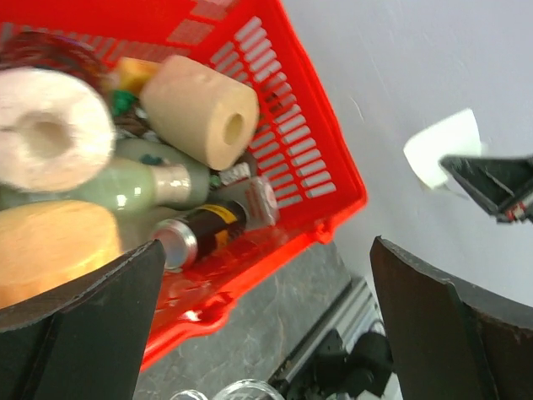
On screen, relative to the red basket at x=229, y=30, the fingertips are lower.
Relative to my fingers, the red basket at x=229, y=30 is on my left.
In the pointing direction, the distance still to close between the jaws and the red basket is 408mm.
